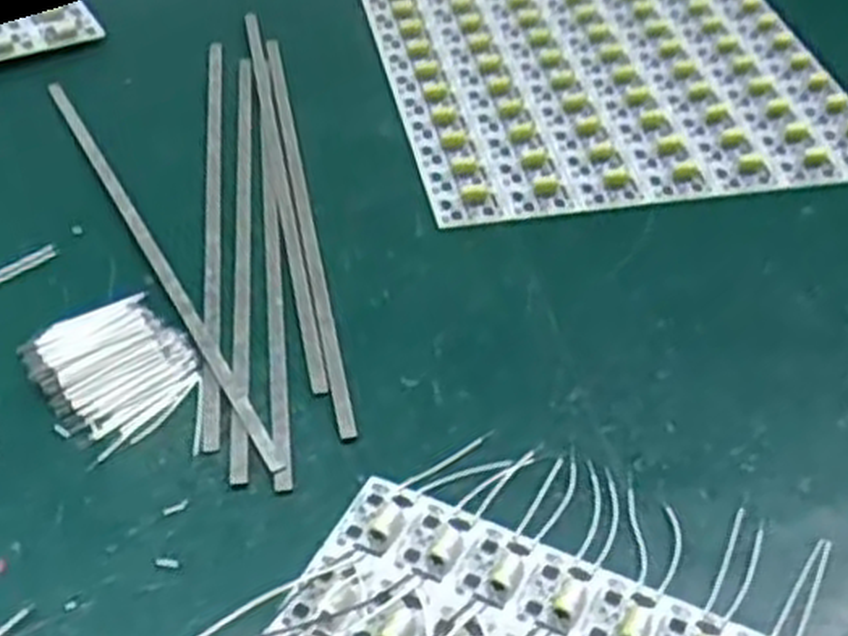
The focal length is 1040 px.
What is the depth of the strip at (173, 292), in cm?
46.4
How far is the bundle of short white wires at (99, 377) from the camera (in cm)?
40.8
